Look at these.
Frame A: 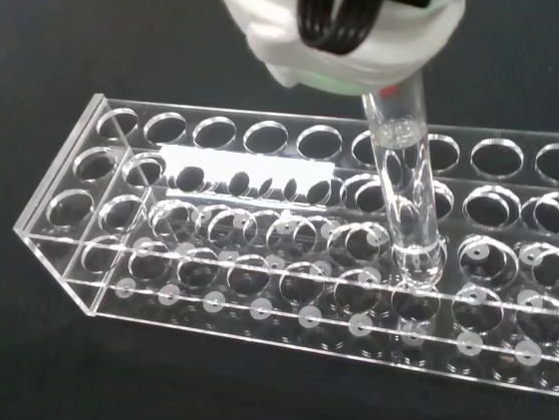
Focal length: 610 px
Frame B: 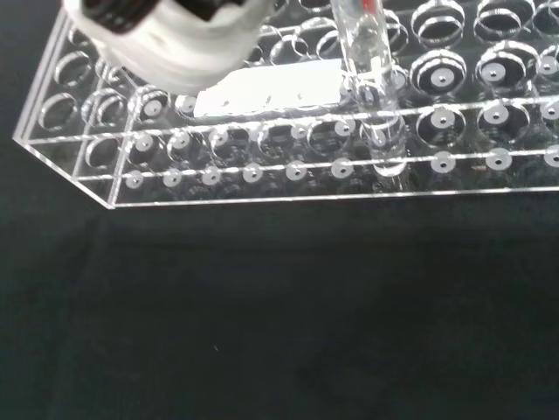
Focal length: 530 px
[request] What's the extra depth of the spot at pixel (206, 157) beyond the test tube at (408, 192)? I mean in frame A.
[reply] roughly 6.9 cm
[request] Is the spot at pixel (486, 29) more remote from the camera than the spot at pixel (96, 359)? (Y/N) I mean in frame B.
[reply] N
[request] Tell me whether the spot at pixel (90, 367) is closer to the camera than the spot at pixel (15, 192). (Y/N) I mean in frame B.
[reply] Y
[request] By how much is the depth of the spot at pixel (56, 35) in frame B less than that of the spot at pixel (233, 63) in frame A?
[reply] 13.6 cm
